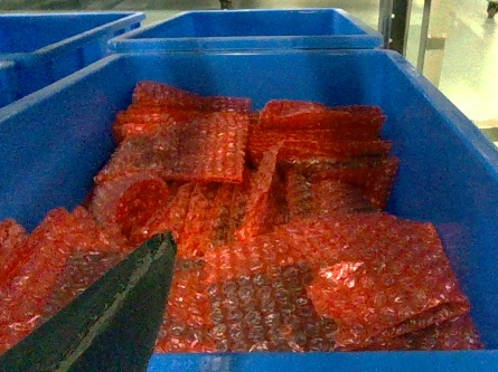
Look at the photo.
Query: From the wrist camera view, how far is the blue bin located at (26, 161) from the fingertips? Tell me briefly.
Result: The blue bin located at (26, 161) sits 34.0 cm from the gripper's fingertips.
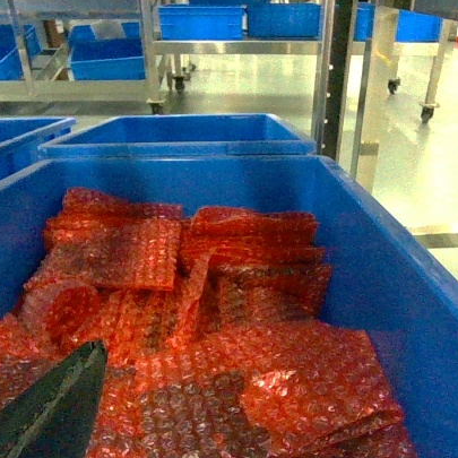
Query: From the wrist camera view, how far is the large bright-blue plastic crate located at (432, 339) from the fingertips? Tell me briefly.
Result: The large bright-blue plastic crate located at (432, 339) sits 15.9 cm from the gripper's fingertips.
